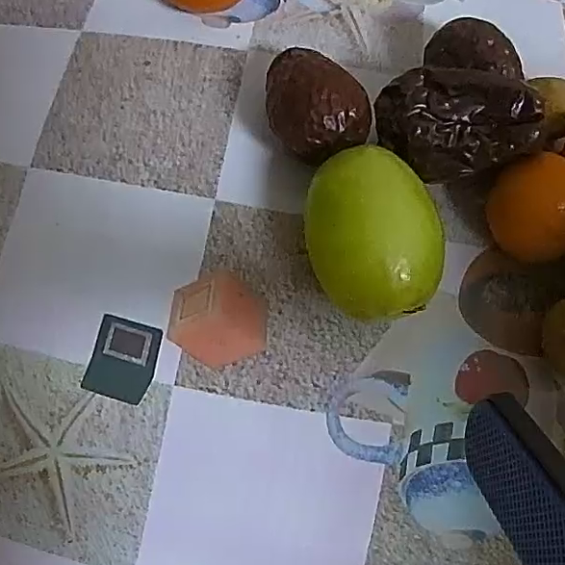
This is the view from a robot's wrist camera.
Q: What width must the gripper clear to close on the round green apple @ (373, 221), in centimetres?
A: That'd be about 3.8 cm.
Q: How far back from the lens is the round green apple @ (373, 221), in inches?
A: I'd say 6.0 in.
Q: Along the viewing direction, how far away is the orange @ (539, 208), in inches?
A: 6.2 in or so.
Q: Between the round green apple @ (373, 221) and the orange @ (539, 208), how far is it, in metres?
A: Roughly 0.055 m.
